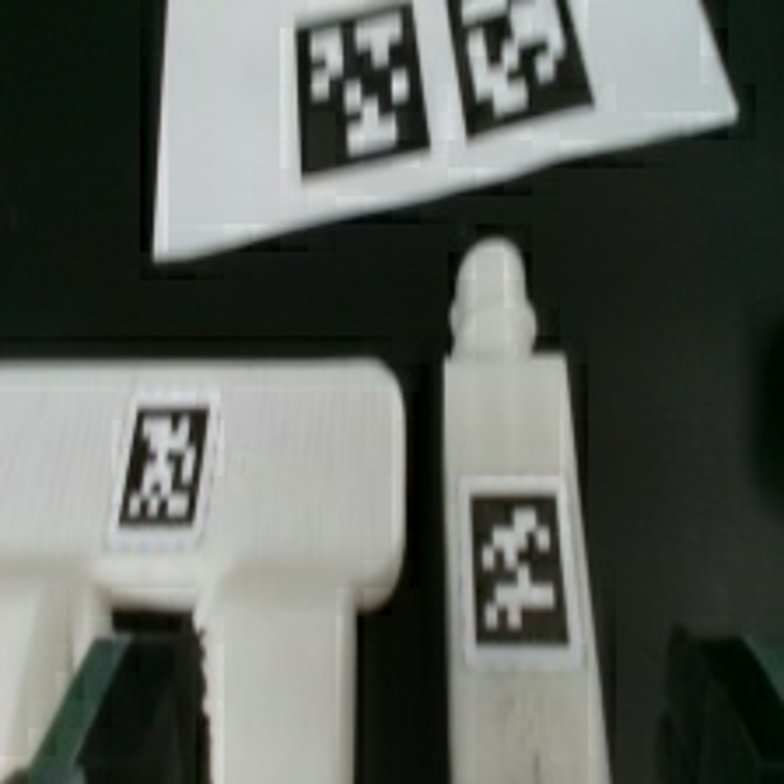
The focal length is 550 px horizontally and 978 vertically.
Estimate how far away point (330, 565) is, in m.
0.135
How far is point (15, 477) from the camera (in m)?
0.147
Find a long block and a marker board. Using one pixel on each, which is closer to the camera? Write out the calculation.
Long block: at (512, 491), depth ≈ 12.9 cm
Marker board: at (421, 106), depth ≈ 20.7 cm
Depths: 12.9 < 20.7
Answer: long block
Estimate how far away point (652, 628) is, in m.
0.147
